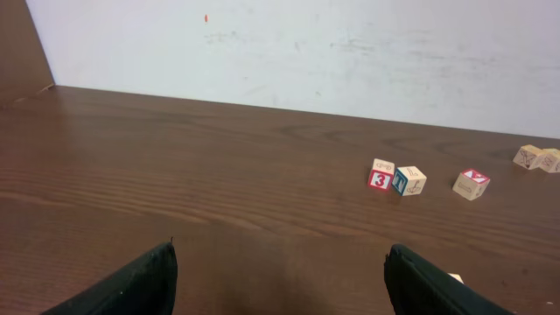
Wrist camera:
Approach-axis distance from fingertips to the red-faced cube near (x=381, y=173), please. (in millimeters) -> 266 millimeters
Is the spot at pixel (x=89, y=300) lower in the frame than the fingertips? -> Yes
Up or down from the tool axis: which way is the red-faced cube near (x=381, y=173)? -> Down
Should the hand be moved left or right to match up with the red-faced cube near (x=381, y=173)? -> Right
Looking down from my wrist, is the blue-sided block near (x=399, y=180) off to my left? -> No
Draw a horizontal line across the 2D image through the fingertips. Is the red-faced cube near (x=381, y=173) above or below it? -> Above
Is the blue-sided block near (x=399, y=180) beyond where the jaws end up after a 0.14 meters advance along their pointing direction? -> Yes
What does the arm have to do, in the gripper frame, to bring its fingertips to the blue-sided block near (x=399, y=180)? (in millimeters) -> Right: 161 millimeters; down: 126 millimeters; forward: 264 millimeters
